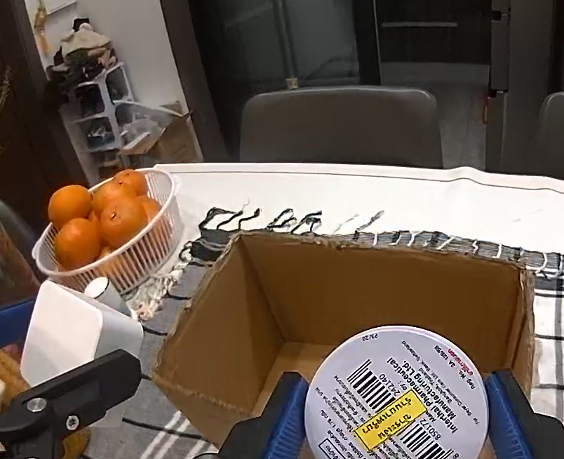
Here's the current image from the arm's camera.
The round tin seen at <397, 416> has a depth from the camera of 0.099 meters.
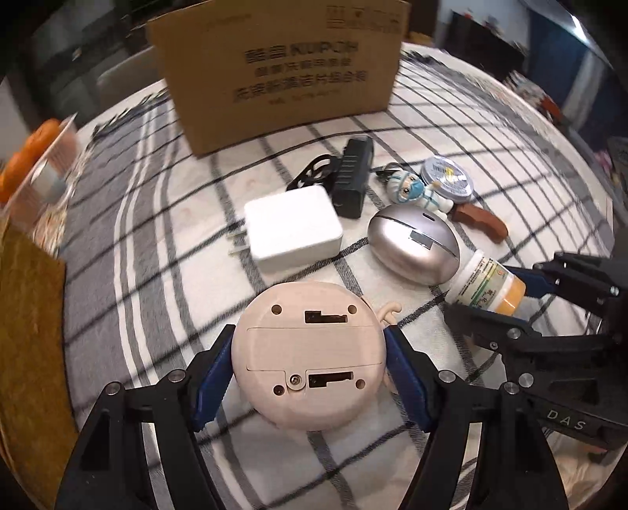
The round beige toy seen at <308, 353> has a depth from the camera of 0.091 meters.
